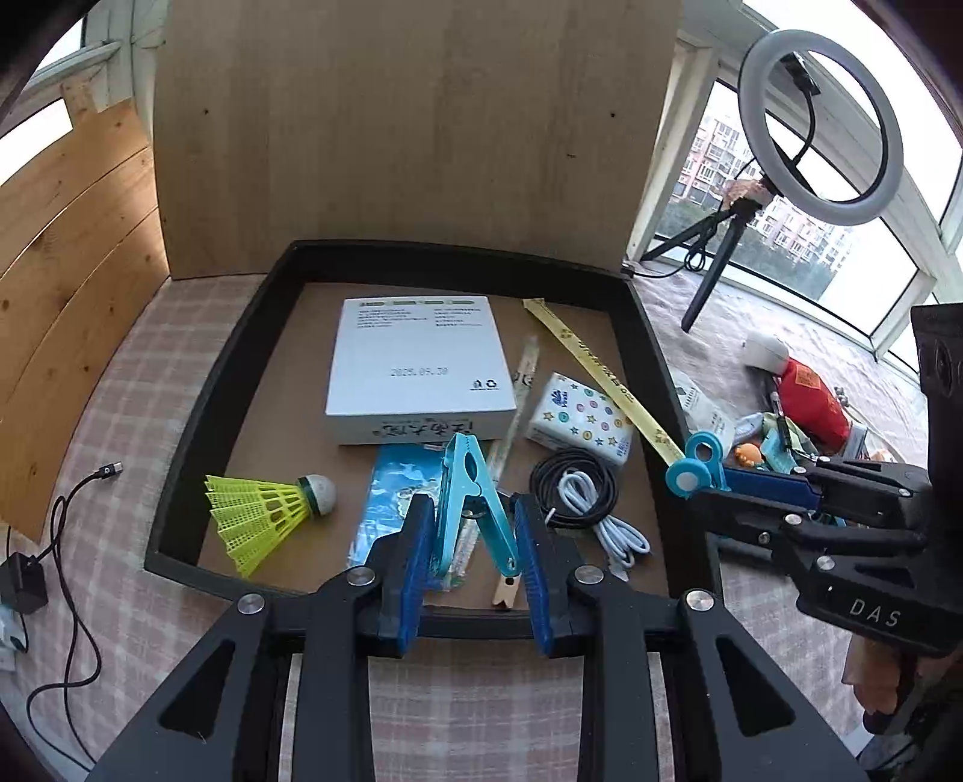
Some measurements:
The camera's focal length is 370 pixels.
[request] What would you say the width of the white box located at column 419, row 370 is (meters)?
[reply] 0.119 m, roughly.
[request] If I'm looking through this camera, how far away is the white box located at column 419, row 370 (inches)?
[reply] Close to 9.6 in.
